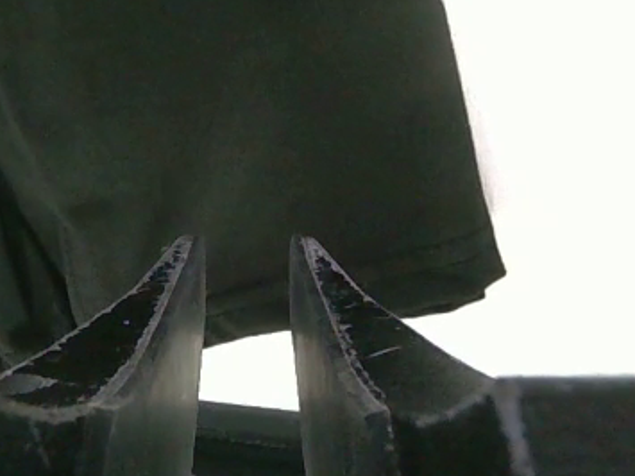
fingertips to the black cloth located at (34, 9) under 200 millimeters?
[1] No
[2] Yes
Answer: [2]
